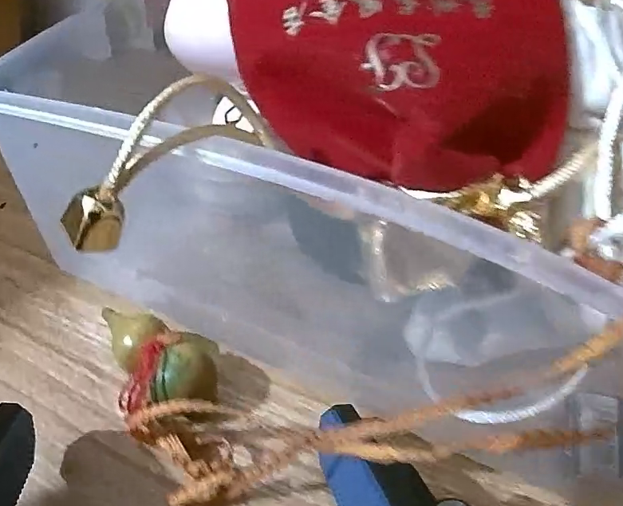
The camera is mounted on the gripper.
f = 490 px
The straight-line distance between the surface at 353,76 and the bin seen at 262,271 is 4.4 cm.
The depth of the red pouch seen at 405,40 is 8.7 cm.
Between the surface at 541,41 and the gourd charm seen at 166,358, the one lying at greater depth is the gourd charm seen at 166,358.
